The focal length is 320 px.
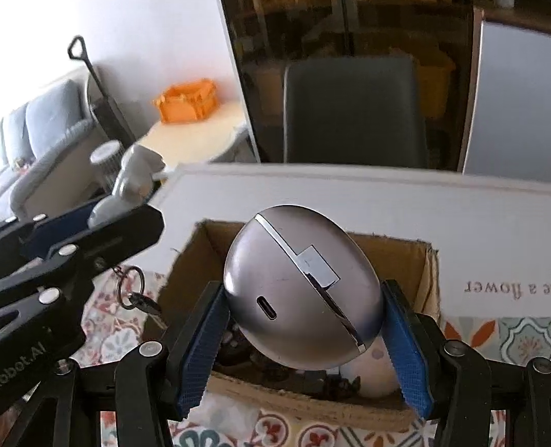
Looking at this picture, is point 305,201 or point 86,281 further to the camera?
point 305,201

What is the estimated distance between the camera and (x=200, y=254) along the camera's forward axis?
12.95 inches

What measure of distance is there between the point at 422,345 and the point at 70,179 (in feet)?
6.888

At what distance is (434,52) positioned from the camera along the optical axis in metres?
0.921

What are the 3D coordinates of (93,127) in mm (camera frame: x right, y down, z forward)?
(-1192, -599, 1742)

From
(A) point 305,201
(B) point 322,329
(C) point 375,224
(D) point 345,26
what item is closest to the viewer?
(B) point 322,329

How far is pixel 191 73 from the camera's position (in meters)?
1.540

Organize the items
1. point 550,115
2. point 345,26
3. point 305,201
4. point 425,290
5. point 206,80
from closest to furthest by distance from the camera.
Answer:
point 425,290, point 305,201, point 550,115, point 345,26, point 206,80

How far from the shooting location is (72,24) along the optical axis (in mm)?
1469

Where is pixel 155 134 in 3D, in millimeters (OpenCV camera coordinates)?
(-619, -448, 1494)

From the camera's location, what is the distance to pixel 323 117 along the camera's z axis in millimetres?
834

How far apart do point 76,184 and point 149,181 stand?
202.8cm

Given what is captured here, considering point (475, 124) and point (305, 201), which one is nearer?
point (305, 201)

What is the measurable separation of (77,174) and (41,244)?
2.004m

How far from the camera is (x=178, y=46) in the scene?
1.439m

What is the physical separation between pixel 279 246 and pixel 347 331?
0.119 feet

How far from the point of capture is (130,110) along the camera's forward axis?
1846 millimetres

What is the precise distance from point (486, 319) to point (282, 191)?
407 millimetres

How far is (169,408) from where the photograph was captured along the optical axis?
66 mm

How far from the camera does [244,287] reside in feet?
0.354

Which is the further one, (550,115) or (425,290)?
(550,115)

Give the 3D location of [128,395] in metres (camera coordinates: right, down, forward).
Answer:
(-0.036, 0.041, 0.062)

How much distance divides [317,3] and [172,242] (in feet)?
2.971
